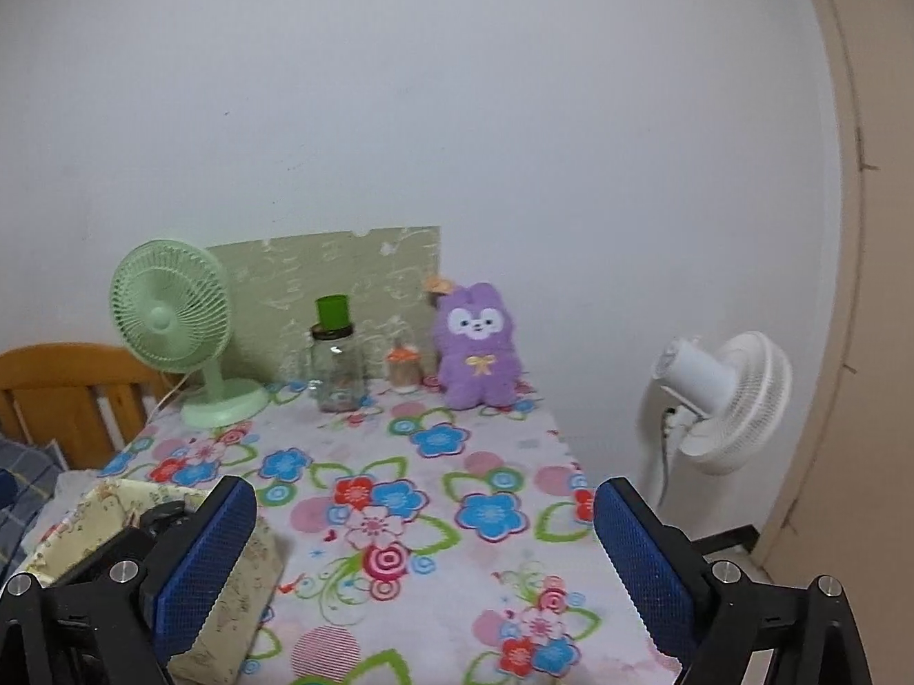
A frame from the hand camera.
<question>Pretend the robot grabs the white fan and brings it to the purple plush toy. Does the gripper carry it left or right in the frame?
A. left B. right</question>
<answer>A.</answer>
<question>Is the purple plush toy less broad than 7.7 cm?
A. Yes B. No</question>
<answer>B.</answer>
